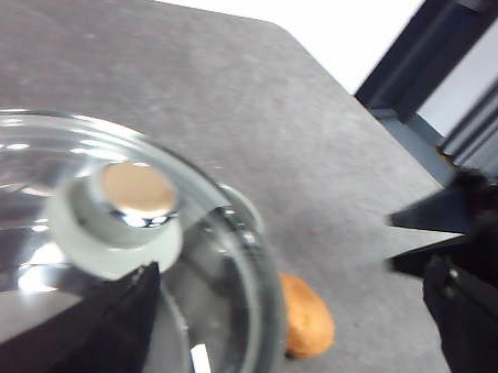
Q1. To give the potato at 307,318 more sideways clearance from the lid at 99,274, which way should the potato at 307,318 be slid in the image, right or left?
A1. Right

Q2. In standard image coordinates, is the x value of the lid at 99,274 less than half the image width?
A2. Yes

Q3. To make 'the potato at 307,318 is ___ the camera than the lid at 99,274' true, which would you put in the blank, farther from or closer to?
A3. Farther from

